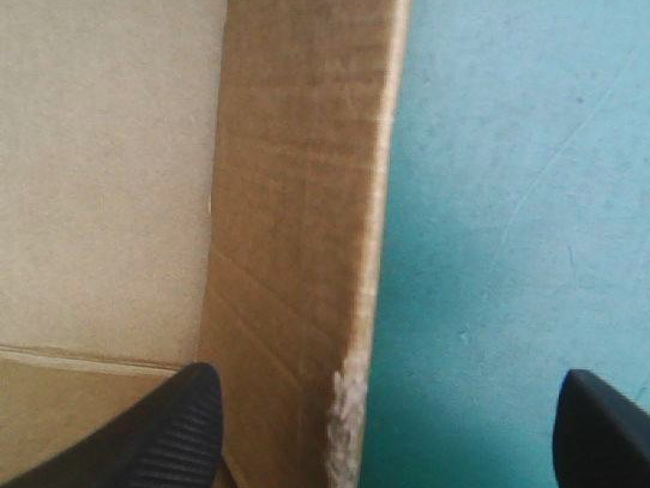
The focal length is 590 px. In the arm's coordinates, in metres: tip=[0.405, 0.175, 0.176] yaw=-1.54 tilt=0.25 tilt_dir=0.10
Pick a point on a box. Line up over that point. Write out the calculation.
Box: at (142, 271)
Going straight down, the gripper lands at: (389, 317)
Error right in the picture ≈ -0.084 m
Error up in the picture ≈ 0.016 m
Picture right, in the arm's axes = (cos(yaw), sin(yaw)) = (cos(-1.54), sin(-1.54)) = (0.031, -1.000)
Picture up, in the arm's axes = (-sin(yaw), cos(yaw)) = (1.000, 0.031)
Move = error right · picture right + error up · picture up = -0.084 · (0.031, -1.000) + 0.016 · (1.000, 0.031) = (0.013, 0.084) m
Target = tip + move = (0.405, 0.175) + (0.013, 0.084) = (0.418, 0.259) m
Length of the move = √(0.013² + 0.084²) = 0.085 m
Lined up before the move (within 0.02 m)? 0.085 ≥ 0.02, so no
